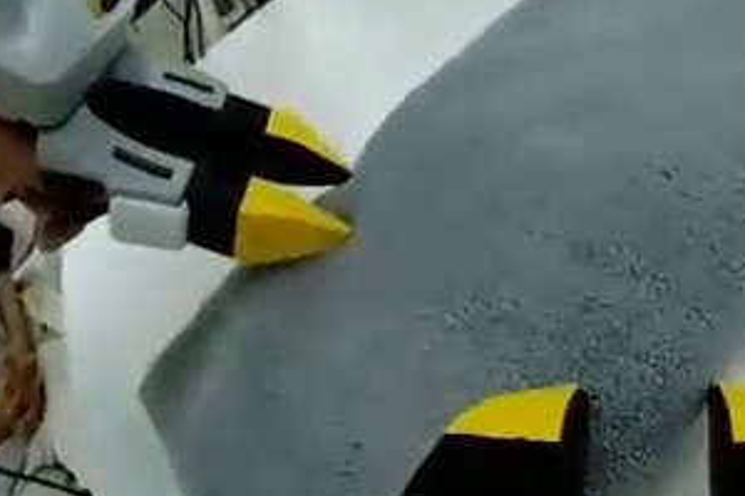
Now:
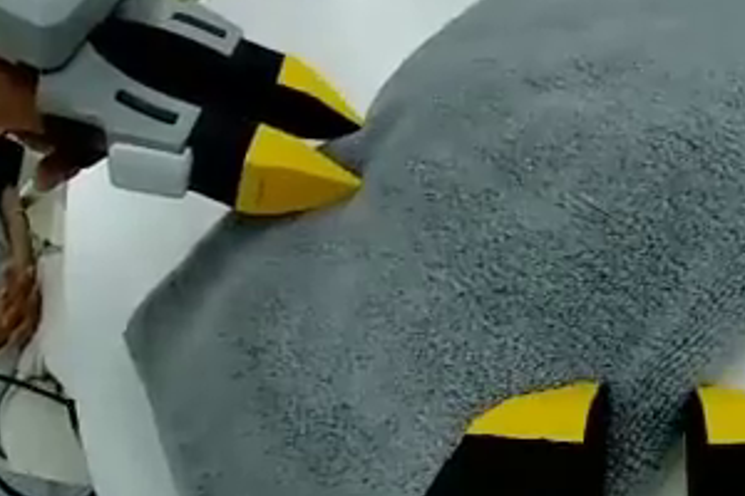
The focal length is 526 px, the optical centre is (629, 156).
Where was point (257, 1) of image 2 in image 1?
[239, 66]
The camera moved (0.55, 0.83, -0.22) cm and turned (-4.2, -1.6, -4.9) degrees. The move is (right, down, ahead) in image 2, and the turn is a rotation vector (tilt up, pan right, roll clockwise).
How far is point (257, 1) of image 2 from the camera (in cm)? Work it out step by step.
Same point in image 1: (239, 66)
Lens distortion: too large to triangulate
Estimated depth ≈ 37.3 cm
